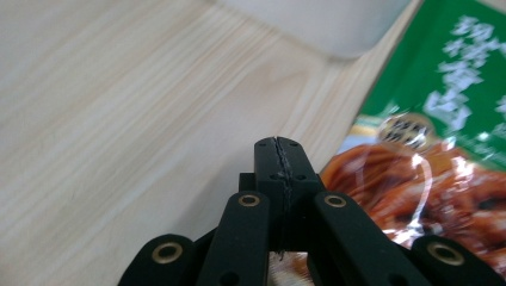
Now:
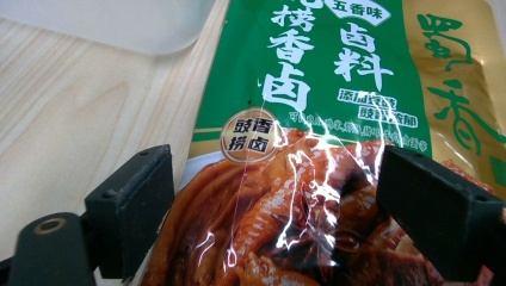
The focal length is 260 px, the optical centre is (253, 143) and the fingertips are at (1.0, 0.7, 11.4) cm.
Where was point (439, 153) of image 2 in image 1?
out of view
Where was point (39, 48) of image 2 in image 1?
[245, 32]
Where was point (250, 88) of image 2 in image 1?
[414, 98]
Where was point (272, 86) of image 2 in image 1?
[435, 102]
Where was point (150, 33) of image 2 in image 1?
[329, 37]
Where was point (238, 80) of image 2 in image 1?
[404, 88]
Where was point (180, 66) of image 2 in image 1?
[349, 69]
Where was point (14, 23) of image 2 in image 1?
[230, 10]
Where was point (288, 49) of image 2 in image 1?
[456, 76]
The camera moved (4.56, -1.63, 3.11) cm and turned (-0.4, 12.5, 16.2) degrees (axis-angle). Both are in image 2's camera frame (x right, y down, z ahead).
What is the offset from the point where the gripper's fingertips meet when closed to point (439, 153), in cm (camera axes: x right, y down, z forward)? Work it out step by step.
In image 1: out of view, so can't triangulate
Depth ≈ 11.4 cm
Right of the camera = (x − centre x) × depth / focal length = (439 − 253) × 11.4 / 260 = 8.2 cm
Down from the camera = (y − centre y) × depth / focal length = (153 − 143) × 11.4 / 260 = 0.4 cm
Offset = (right, down, depth) − fingertips = (8.2, 0.4, 11.4) − (1.0, 0.7, 11.4) = (7.2, -0.3, 0.0) cm
Would the fingertips close on that exact spot? no
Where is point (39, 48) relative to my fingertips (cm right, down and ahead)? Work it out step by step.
In image 1: (245, 32)
Lens distortion: small
Corrected for the turn = (245, 32) rotated by (0.4, -12.5, -16.2) degrees = (155, 40)
Parallax in x = 155 − 39 = 116 px
Pixels from centre = 155 − 253 = -98 px
Depth = (focal length × move right − pixels from centre × move ahead) / parallax = (260 × 4.56 − (-98) × 3.11) / 116 = (1185.6 − (-304.78)) / 116 = 1490.38 / 116 = 12.8 cm
Right of the camera = (x − centre x) × depth / focal length = (39 − 253) × 12.8 / 260 = -10.5 cm
Down from the camera = (y − centre y) × depth / focal length = (48 − 143) × 12.8 / 260 = -4.7 cm
Offset = (right, down, depth) − fingertips = (-10.5, -4.7, 12.8) − (1.0, 0.7, 11.4) = (-11.5, -5.4, 1.4) cm
Would the fingertips close on that exact spot? no
